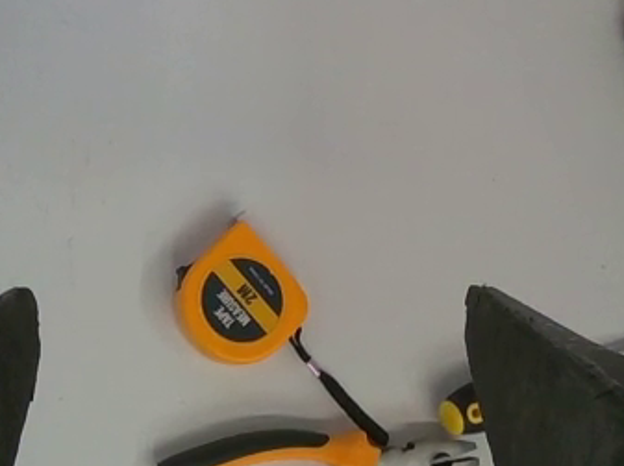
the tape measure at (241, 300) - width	58 millimeters
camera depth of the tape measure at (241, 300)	347 millimeters
